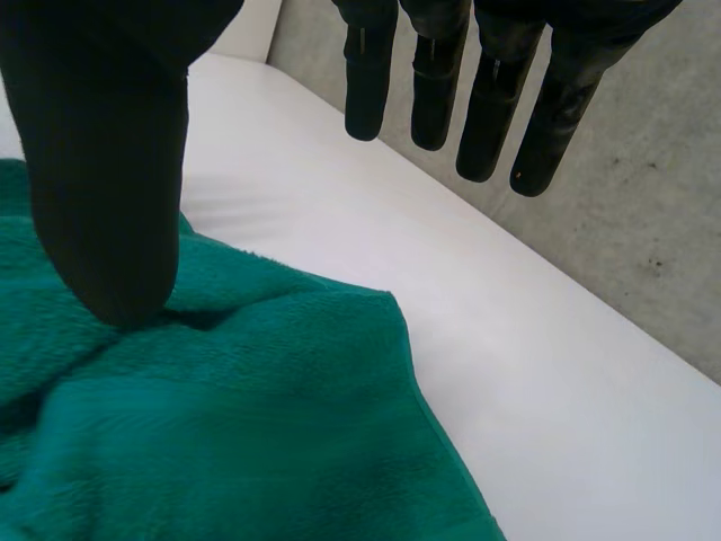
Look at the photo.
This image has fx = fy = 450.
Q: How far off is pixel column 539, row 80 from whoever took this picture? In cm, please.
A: Roughly 58.3 centimeters
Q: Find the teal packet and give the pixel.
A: I'd need a view that shows the teal packet, and this one doesn't.
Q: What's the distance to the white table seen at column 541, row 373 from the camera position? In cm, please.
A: Roughly 39.6 centimeters
